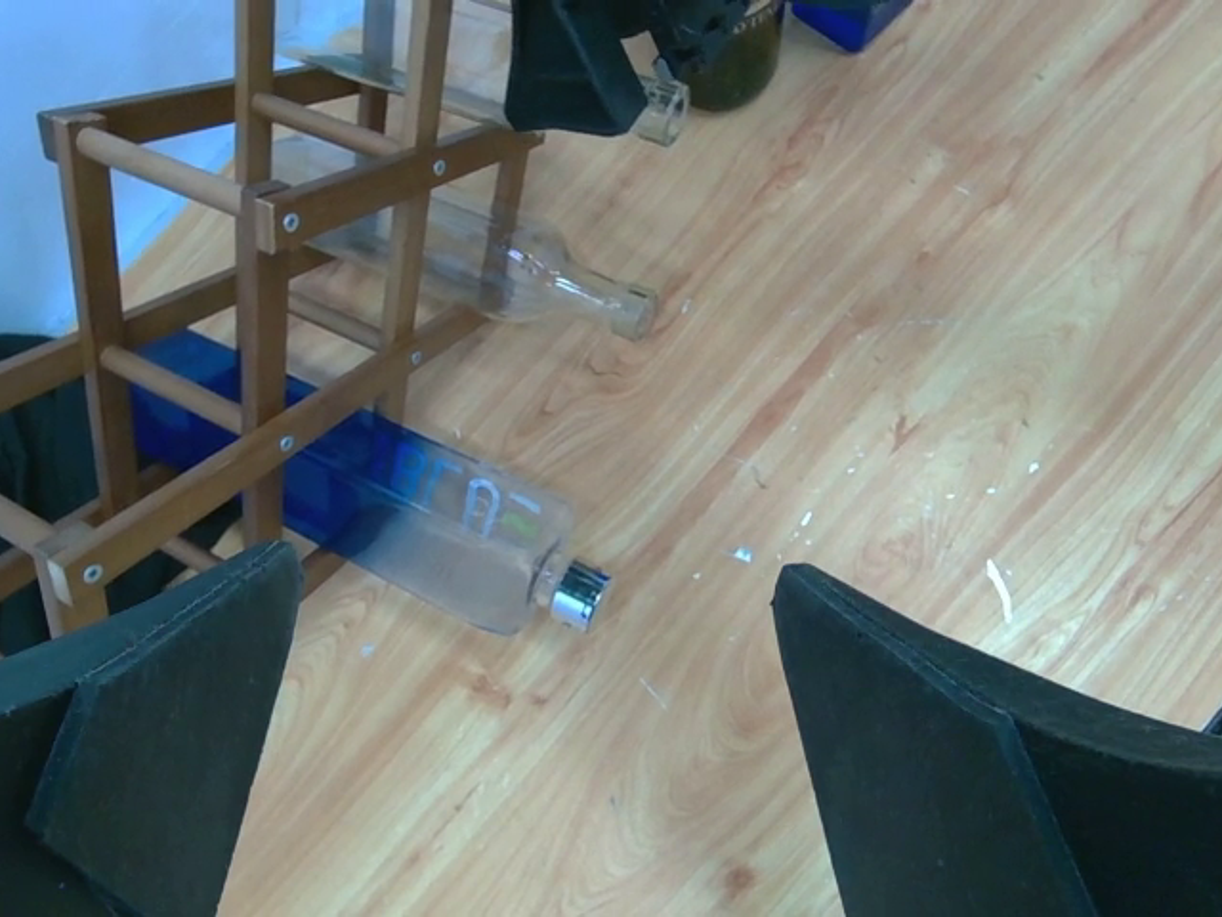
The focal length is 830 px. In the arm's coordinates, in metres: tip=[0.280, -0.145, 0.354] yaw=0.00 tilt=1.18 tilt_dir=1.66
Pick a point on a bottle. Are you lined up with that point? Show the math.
Bottle: at (436, 520)
Going straight down, the gripper lands at: (676, 674)
Gap right in the image ≈ -0.110 m
Gap up in the image ≈ 0.070 m
Image right, in the arm's axes = (cos(yaw), sin(yaw)) = (cos(0.00), sin(0.00)) = (1.000, 0.000)
Image up, in the arm's axes = (-sin(yaw), cos(yaw)) = (0.000, 1.000)
Move = gap right · image right + gap up · image up = -0.110 · (1.000, 0.000) + 0.070 · (0.000, 1.000) = (-0.110, 0.070) m
New position = tip + move = (0.280, -0.145) + (-0.110, 0.070) = (0.170, -0.075) m
Length of the move = √((-0.110)² + 0.070²) = 0.130 m
Lined up (within 0.02 m)? 0.130 ≥ 0.02, so no
